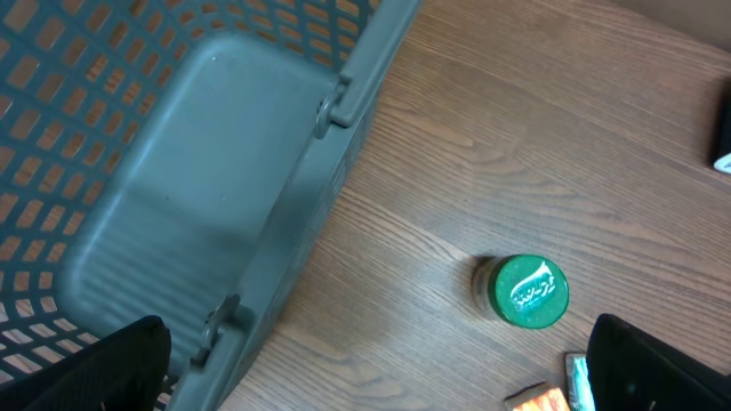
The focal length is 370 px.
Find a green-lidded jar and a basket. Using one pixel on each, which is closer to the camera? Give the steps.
Green-lidded jar: pixel (519, 281), depth ≈ 32.6 cm
Basket: pixel (186, 106), depth ≈ 44.1 cm
Comparison: 32.6 < 44.1
Closer: green-lidded jar
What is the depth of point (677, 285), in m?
0.404
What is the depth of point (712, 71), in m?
0.448
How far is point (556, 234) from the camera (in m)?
0.417
